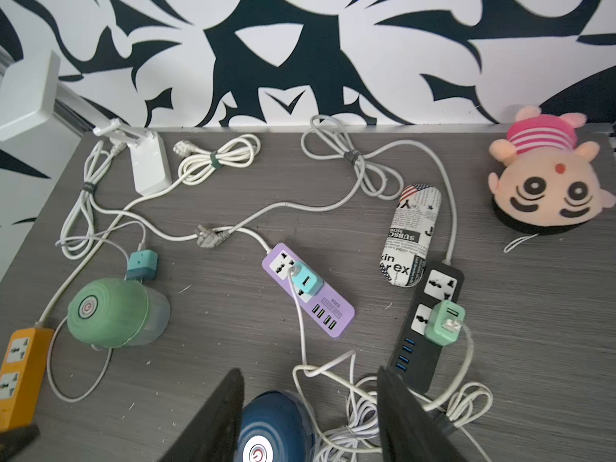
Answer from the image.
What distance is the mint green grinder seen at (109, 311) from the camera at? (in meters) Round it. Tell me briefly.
It's about 0.34 m away.
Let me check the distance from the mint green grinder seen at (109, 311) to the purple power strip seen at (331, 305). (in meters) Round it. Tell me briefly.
0.29 m or so.
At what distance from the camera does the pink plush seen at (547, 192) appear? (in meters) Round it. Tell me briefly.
Around 0.31 m.
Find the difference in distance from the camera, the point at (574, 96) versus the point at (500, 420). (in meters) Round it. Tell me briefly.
Depth difference is 0.11 m.
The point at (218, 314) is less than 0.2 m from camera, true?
No.
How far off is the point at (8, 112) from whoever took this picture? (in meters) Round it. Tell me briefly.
0.31 m, roughly.
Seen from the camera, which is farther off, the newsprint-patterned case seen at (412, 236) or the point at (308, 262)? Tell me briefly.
The point at (308, 262), by depth.
